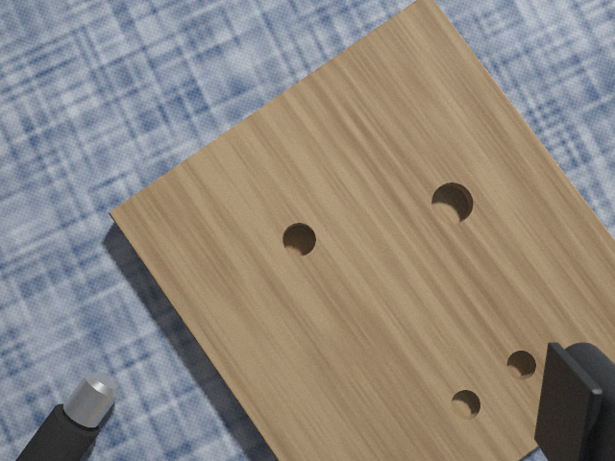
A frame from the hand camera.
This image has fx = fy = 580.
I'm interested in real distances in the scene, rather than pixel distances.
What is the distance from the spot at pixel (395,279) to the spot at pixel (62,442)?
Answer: 10.6 cm
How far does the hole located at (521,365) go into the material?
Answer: 0.5 cm
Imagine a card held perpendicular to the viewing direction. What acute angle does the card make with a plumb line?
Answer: 85 degrees
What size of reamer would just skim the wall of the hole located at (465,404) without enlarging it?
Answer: 0.9 cm
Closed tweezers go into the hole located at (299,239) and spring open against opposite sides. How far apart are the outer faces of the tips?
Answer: 1.0 cm
